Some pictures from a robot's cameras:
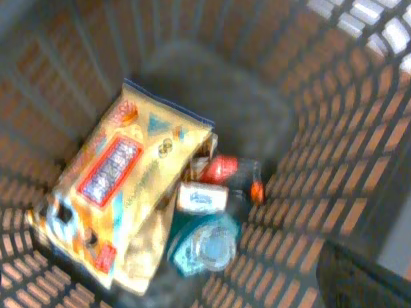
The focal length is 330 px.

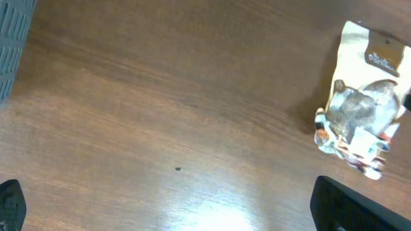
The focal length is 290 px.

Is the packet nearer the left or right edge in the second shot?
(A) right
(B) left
(A)
